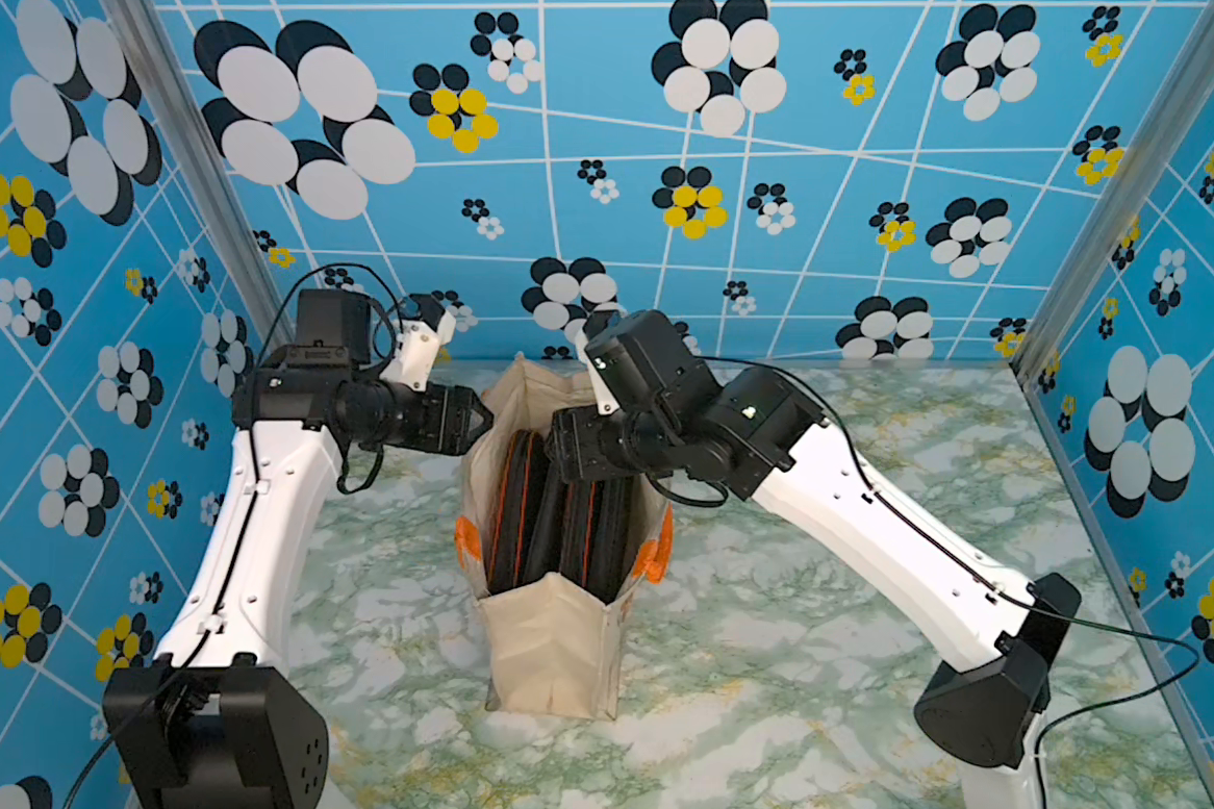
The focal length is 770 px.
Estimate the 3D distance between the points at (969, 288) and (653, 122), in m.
0.549
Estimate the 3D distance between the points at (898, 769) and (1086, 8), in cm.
86.9
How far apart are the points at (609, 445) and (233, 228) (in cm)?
70.3
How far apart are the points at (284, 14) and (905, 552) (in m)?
0.861
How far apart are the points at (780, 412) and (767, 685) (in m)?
0.491
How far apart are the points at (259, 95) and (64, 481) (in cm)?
49.9
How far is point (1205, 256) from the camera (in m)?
0.904
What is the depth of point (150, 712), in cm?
41.8
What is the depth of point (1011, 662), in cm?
46.0
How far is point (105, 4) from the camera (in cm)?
81.4
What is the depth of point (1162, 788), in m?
0.826
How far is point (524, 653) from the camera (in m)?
0.797
